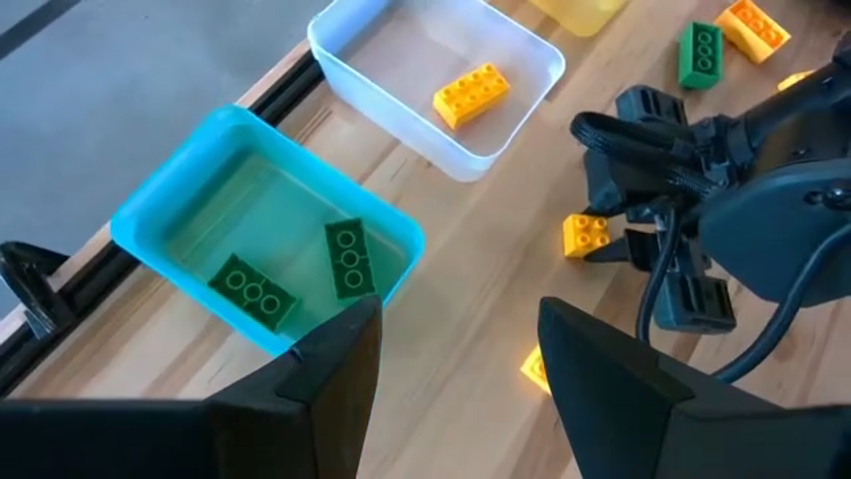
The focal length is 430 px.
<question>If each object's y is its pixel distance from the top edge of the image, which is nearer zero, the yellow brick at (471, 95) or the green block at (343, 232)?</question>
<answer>The yellow brick</answer>
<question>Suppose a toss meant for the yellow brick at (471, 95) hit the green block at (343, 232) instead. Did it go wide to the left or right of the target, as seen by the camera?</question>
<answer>Left</answer>
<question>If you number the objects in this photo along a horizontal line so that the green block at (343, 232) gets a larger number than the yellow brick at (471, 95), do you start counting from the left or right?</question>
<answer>Right</answer>
